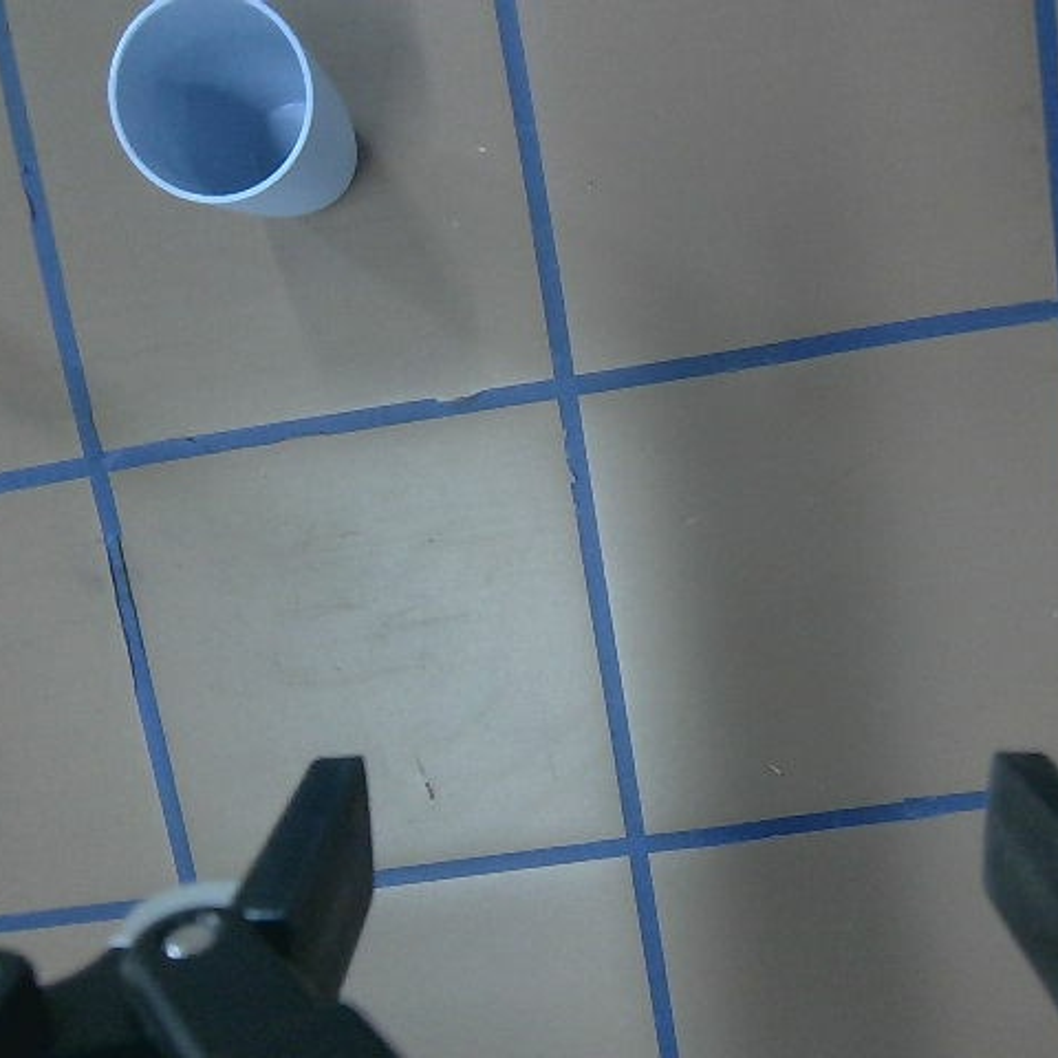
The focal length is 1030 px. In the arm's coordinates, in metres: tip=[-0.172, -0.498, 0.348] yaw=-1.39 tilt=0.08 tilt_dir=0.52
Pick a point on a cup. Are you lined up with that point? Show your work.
Cup: at (223, 111)
Spot straight below the gripper: (662, 513)
Gap right in the image ~ -0.193 m
Gap up in the image ~ 0.187 m
Image right, in the arm's axes = (cos(yaw), sin(yaw)) = (cos(-1.39), sin(-1.39)) = (0.180, -0.984)
Image up, in the arm's axes = (-sin(yaw), cos(yaw)) = (0.984, 0.180)
Move = gap right * image right + gap up * image up = -0.193 * (0.180, -0.984) + 0.187 * (0.984, 0.180) = (0.149, 0.224) m
Goal = tip + move = (-0.172, -0.498) + (0.149, 0.224) = (-0.023, -0.274) m
Length of the move = sqrt(0.149**2 + 0.224**2) = 0.269 m
Lined up (within 0.02 m)? 0.269 >= 0.02, so no
